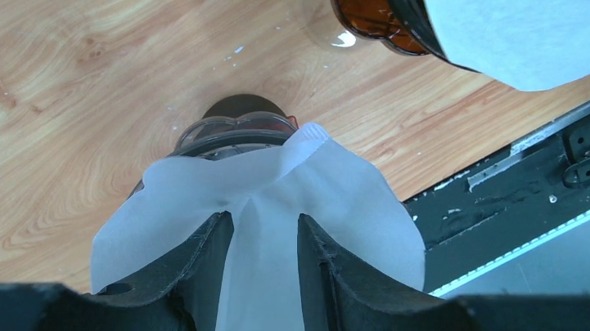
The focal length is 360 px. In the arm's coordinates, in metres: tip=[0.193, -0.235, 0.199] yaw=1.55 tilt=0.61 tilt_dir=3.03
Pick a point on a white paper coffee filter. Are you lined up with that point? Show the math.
White paper coffee filter: pixel (271, 199)
Spot straight below the gripper: (260, 219)
Error right in the image ≈ 0.004 m
Error up in the image ≈ 0.009 m
Image right, in the arm's axes = (cos(yaw), sin(yaw)) = (cos(1.55), sin(1.55)) = (0.021, 1.000)
Image up, in the arm's axes = (-sin(yaw), cos(yaw)) = (-1.000, 0.021)
Move = error right × image right + error up × image up = 0.004 × (0.021, 1.000) + 0.009 × (-1.000, 0.021) = (-0.009, 0.004) m
Goal = tip + move = (0.193, -0.235) + (-0.009, 0.004) = (0.184, -0.231) m
Distance to move = √((-0.009)² + 0.004²) = 0.010 m
Lined up (within 0.02 m)? 0.010 < 0.02, so yes
